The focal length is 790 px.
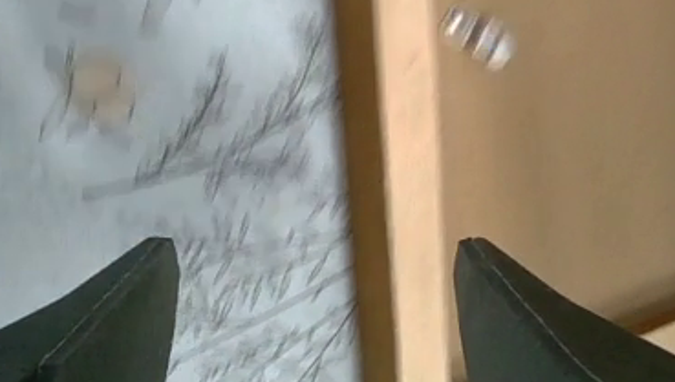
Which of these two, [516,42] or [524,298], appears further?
[516,42]

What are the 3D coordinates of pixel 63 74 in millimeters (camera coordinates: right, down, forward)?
(-57, -24, 161)

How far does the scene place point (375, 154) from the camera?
7.29 inches

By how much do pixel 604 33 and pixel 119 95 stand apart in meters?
0.13

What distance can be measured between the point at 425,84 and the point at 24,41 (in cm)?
8.7

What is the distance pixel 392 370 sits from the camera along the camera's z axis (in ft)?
0.67

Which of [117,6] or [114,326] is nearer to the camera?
[114,326]

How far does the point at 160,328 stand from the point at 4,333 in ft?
0.12

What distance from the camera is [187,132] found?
17.7 centimetres

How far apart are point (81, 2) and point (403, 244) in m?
0.09

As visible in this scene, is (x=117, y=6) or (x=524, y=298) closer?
(x=524, y=298)

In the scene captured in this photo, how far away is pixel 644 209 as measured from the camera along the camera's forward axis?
241mm

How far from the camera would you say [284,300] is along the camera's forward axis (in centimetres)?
20.1

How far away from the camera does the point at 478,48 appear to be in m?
0.20

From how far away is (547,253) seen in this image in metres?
0.23

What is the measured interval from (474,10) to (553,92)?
0.118ft

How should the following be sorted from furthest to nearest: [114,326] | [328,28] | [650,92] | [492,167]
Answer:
[650,92], [492,167], [328,28], [114,326]

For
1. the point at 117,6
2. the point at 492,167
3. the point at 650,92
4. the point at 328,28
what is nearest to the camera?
the point at 117,6

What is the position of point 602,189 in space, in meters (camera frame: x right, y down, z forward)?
(0.077, -0.001, 0.230)

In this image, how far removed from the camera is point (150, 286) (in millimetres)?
122

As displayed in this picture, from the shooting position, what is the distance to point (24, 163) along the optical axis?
0.16 m

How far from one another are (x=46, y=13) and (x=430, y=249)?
0.10 m

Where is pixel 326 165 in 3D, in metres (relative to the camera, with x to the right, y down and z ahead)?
(-0.003, -0.007, 0.197)
